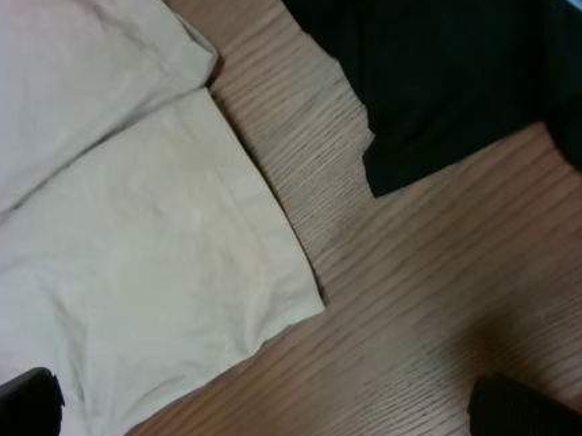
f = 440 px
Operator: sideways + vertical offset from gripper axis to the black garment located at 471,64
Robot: Right by 12.5cm / up by 5.5cm
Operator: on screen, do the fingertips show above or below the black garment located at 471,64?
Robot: Below
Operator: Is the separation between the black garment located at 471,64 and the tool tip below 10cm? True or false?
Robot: False
